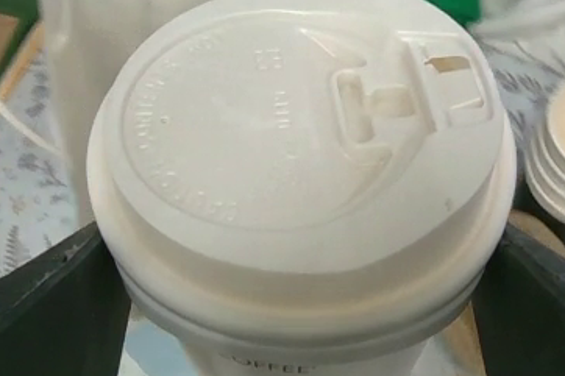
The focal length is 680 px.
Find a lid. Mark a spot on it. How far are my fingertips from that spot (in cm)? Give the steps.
Where the fingertips would meet: pixel (300, 225), depth ≈ 14.9 cm
Lid: pixel (305, 125), depth ≈ 12.2 cm
Forward = object depth − fingertip depth = 12.2 − 14.9 = -2.7 cm
Right of the fingertips ≈ 0.1 cm
Down from the fingertips ≈ -2.1 cm
Distance = √(forward² + right² + down²) = √((-2.7)² + 0.1² + (-2.1)²) = 3.4 cm
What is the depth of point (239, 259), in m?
0.10
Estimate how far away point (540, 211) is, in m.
0.48
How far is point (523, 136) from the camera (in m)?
0.61
